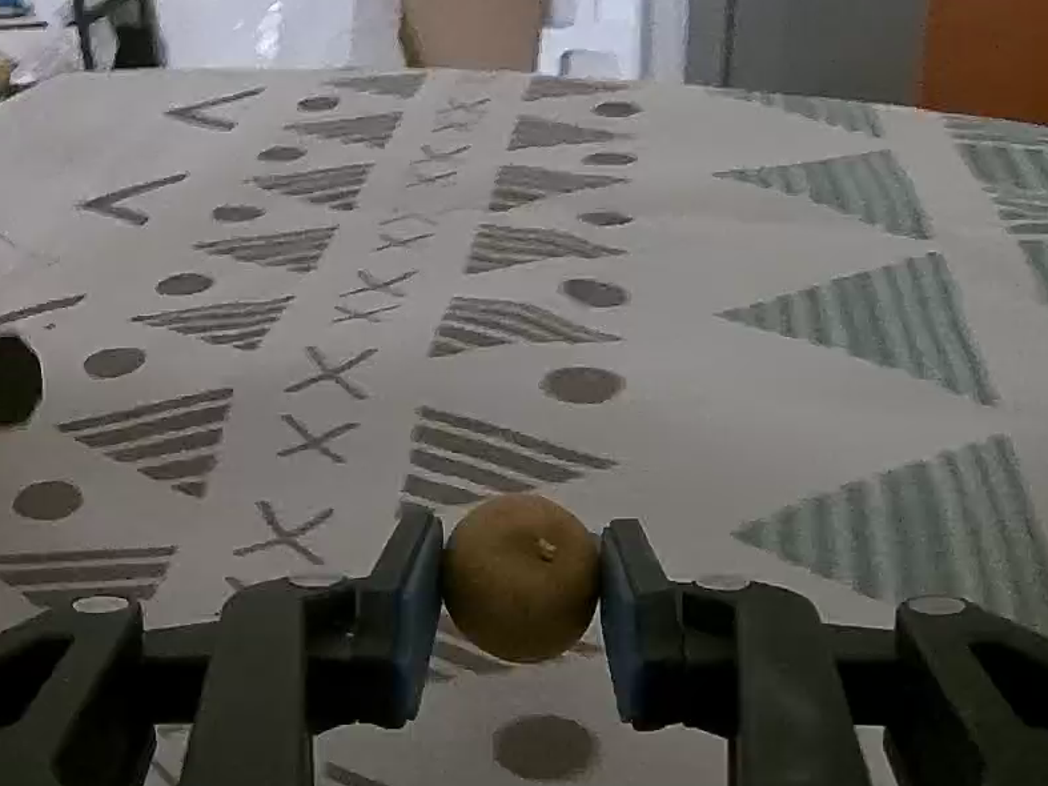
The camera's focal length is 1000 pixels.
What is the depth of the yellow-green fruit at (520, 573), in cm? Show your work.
Physical size ≈ 2.1 cm
Opposite edges: (520, 496), (520, 662)
Size in the image = 662 − 496 = 166 px
Distance from the camera = focal length × physical size / size in the image = 1000 × 2.1 / 166 = 12.7 cm
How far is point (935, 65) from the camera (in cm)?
53.5
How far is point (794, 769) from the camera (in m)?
0.063
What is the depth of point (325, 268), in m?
0.296
